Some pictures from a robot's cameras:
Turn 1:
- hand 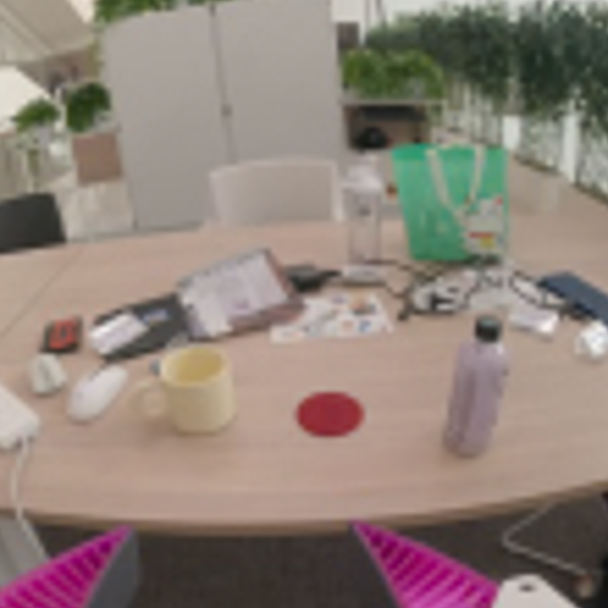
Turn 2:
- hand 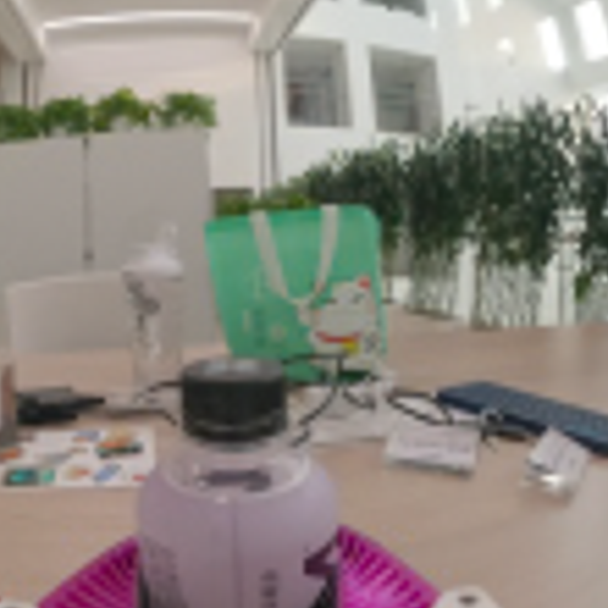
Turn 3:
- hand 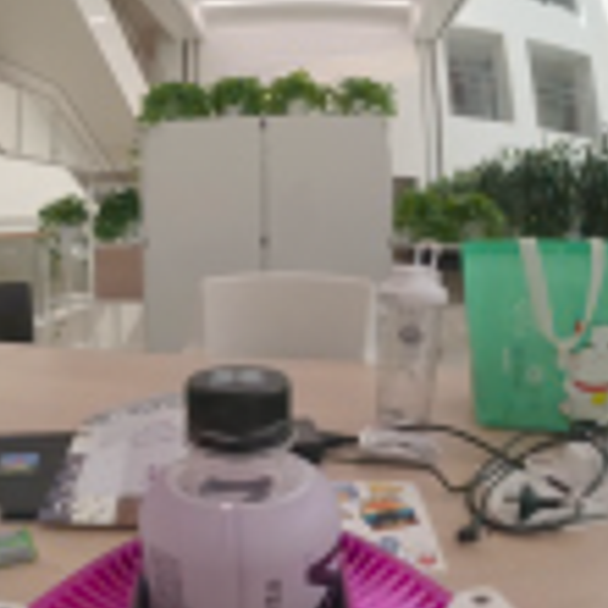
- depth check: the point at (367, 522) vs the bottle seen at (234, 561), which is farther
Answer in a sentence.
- Between the point at (367, 522) and the bottle seen at (234, 561), the one lying at greater depth is the point at (367, 522).
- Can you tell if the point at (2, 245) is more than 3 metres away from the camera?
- Yes.
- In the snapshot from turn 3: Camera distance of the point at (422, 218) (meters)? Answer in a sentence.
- From the lens, the point at (422, 218) is about 3.10 metres away.
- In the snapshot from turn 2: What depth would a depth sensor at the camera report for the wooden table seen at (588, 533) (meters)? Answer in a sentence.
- The distance between the camera and the wooden table seen at (588, 533) comes out to 0.29 metres.
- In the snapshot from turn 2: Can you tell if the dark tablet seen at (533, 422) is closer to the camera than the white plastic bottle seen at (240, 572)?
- No.
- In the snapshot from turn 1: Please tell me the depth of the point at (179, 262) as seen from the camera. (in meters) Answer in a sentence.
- Seen from the camera, the point at (179, 262) lies at a depth of 1.17 metres.
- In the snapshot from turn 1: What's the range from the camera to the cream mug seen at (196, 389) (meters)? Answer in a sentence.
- The camera is separated from the cream mug seen at (196, 389) by 0.58 metres.
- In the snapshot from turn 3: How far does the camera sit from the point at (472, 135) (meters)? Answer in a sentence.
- Relative to the camera, the point at (472, 135) sits at a depth of 5.96 metres.
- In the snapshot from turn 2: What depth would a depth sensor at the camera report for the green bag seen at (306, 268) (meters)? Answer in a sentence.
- The green bag seen at (306, 268) is at a depth of 0.70 metres.
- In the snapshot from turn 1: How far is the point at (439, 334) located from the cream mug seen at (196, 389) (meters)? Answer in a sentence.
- The cream mug seen at (196, 389) lies at a distance from the point at (439, 334) of about 0.44 metres.
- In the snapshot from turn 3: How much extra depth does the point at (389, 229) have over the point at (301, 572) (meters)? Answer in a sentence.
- Measured from the camera, the point at (389, 229) sits behind the point at (301, 572) by 2.82 metres.
